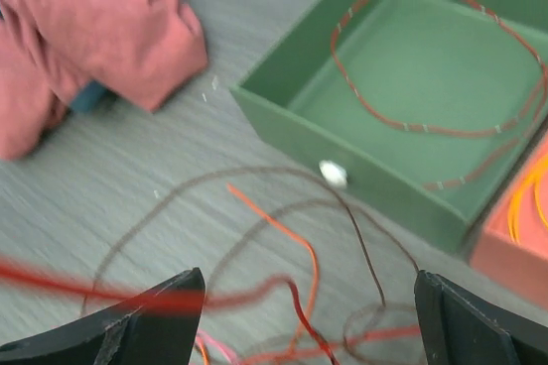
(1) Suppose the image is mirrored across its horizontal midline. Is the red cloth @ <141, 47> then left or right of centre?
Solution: left
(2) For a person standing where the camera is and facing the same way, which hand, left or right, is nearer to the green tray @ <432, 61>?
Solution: right
